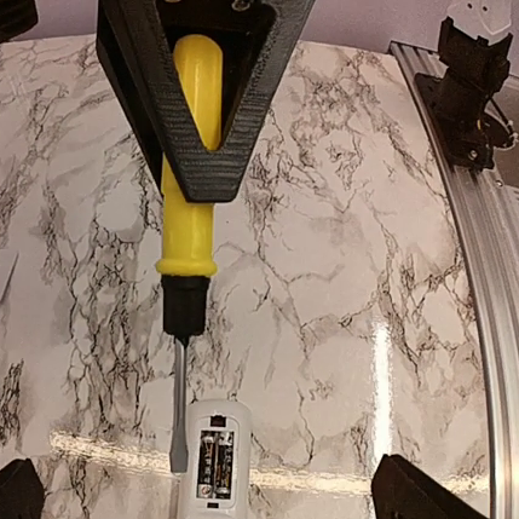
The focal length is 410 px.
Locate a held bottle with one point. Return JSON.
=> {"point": null}
